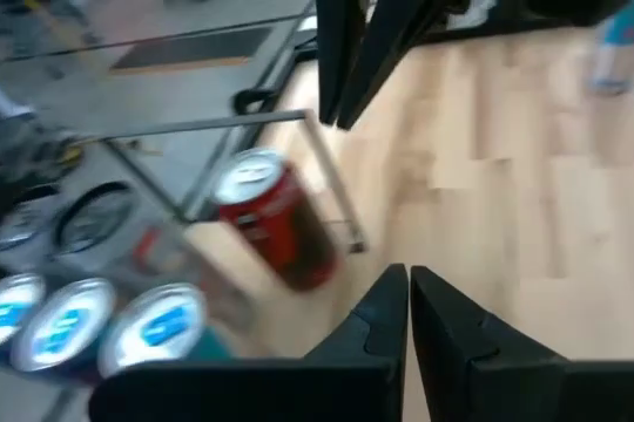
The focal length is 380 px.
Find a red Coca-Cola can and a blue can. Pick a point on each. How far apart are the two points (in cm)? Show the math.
Red Coca-Cola can: pixel (261, 199), depth ≈ 25.2 cm
Blue can: pixel (624, 28), depth ≈ 40.2 cm
Offset across the image ≈ 39.1 cm
Depth offset = 40.2 - 25.2 = 15.0 cm
Total distance = √(offset across the image² + depth offset²) = √(39.1² + 15.0²) = 41.9 cm
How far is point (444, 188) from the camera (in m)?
0.438
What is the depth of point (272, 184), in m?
0.255
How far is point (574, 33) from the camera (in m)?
0.563
